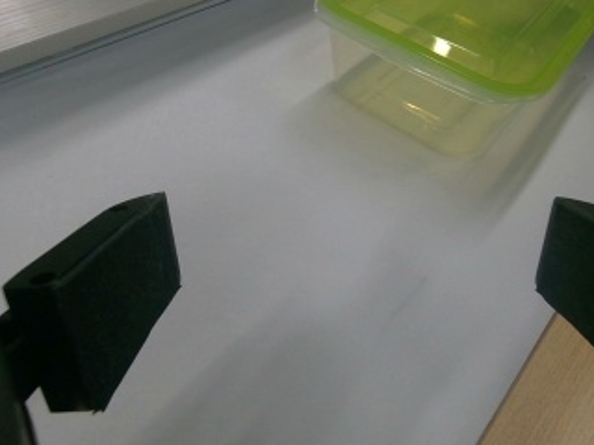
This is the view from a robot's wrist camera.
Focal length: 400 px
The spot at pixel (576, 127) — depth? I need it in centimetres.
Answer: 21.1 centimetres
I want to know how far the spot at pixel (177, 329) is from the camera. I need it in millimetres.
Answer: 136 millimetres
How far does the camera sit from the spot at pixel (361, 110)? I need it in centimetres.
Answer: 20.7 centimetres
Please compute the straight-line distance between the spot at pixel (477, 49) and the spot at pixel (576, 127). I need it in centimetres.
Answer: 7.5 centimetres
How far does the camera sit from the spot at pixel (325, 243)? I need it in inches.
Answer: 6.3 inches
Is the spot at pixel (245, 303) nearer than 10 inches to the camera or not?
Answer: Yes
